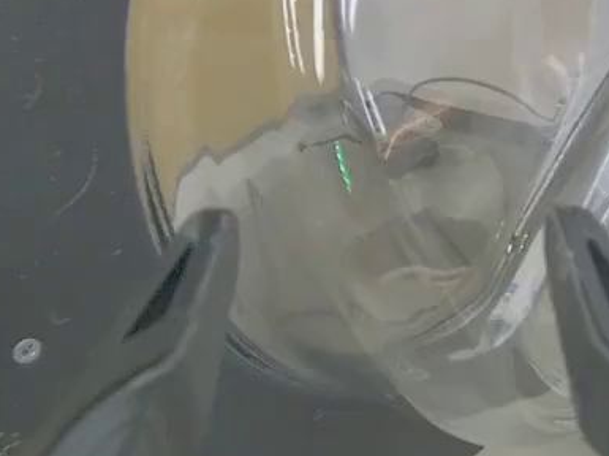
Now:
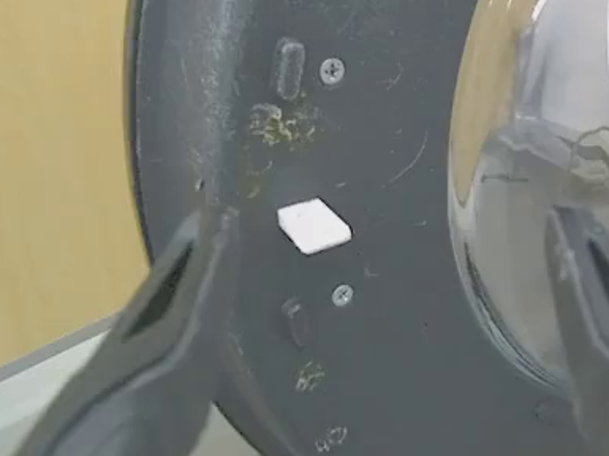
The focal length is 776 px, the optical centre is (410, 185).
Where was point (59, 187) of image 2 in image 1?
out of view
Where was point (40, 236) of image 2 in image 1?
out of view
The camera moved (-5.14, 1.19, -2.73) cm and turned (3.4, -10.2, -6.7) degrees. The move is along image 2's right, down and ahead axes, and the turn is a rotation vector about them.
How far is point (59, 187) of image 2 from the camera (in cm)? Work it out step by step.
Match in image 1: out of view, so can't triangulate
Depth by eye ~ 73.6 cm
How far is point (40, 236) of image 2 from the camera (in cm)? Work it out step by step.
Match in image 1: out of view, so can't triangulate
Depth by eye ~ 73.6 cm
